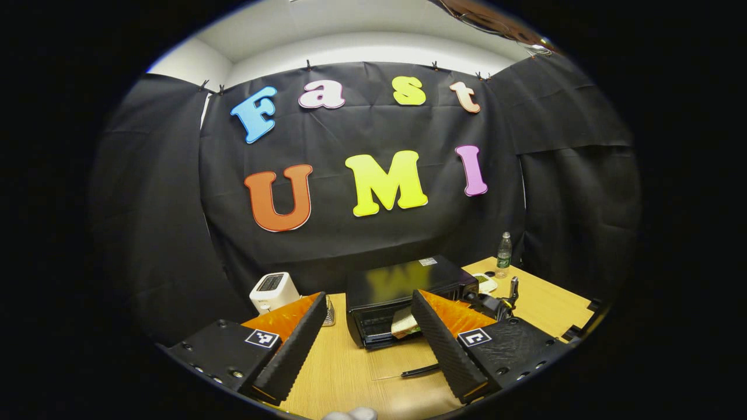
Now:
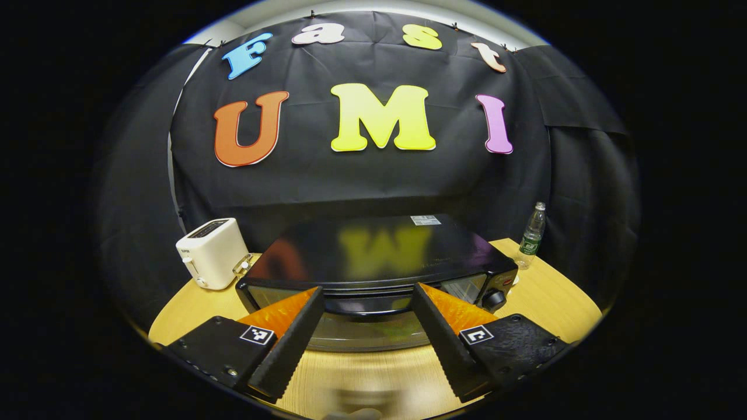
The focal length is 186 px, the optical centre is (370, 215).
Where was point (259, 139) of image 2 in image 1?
[295, 209]
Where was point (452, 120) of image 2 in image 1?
[438, 175]
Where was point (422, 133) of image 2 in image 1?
[417, 192]
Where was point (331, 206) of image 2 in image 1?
[360, 255]
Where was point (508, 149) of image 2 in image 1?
[483, 190]
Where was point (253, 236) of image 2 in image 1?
[302, 285]
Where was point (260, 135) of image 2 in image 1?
[295, 205]
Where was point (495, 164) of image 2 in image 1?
[474, 202]
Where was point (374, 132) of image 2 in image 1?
[383, 197]
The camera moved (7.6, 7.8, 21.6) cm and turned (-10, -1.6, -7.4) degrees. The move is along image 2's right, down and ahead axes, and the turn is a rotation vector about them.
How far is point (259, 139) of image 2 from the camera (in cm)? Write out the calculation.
Same point in image 1: (295, 209)
Lens distortion: too large to triangulate
Estimated depth ≈ 44.3 cm
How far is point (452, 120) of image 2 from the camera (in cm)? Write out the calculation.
Same point in image 1: (438, 175)
Lens distortion: too large to triangulate
Estimated depth ≈ 49.3 cm
